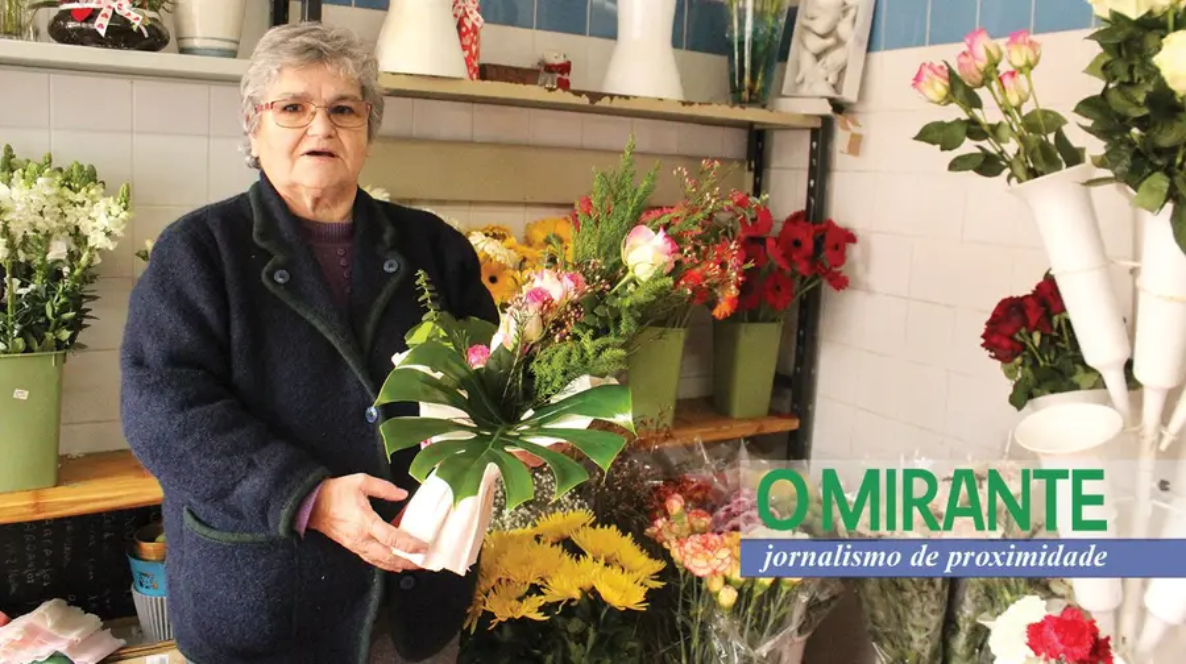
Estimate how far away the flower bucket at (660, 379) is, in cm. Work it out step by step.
Endpoints: (660, 327), (644, 430)
Physical span ≈ 23.5 cm
Span in pixels = sqrt((660 - 644)^2 + (430 - 327)^2) = 104 px
Focal length ≈ 1040 px
Distance = focal length * physical span / span in pixels = 1040 * 23.5 / 104 = 235.0 cm
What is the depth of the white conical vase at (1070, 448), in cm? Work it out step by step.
Endpoints: (1107, 405), (1104, 631)
Physical span ≈ 30.7 cm
Span in pixels = sqrt((1107 - 1104)^2 + (631 - 405)^2) = 226 px
Distance = focal length * physical span / span in pixels = 1040 * 30.7 / 226 = 141.3 cm
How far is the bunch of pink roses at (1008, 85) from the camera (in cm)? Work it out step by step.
Endpoints: (912, 138), (1069, 139)
Physical span ≈ 21.1 cm
Span in pixels = sqrt((1069 - 912)^2 + (139 - 138)^2) = 157 px
Distance = focal length * physical span / span in pixels = 1040 * 21.1 / 157 = 139.8 cm
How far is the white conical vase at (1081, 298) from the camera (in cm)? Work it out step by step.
Endpoints: (1031, 179), (1130, 415)
Physical span ≈ 34.1 cm
Span in pixels = sqrt((1130 - 1031)^2 + (415 - 179)^2) = 256 px
Distance = focal length * physical span / span in pixels = 1040 * 34.1 / 256 = 138.5 cm
